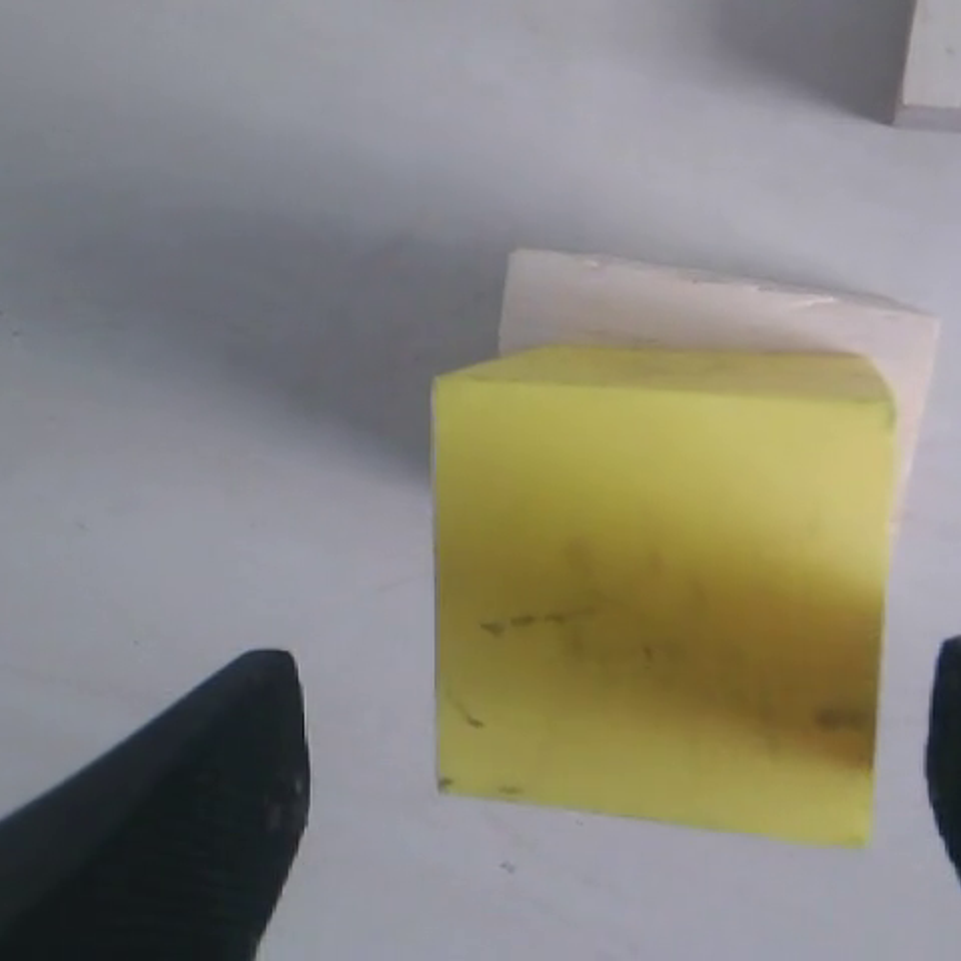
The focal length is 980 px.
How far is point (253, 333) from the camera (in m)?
0.29
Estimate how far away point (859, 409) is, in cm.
12.2
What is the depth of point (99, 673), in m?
0.33
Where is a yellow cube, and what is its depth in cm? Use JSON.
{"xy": [663, 519], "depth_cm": 12.8}
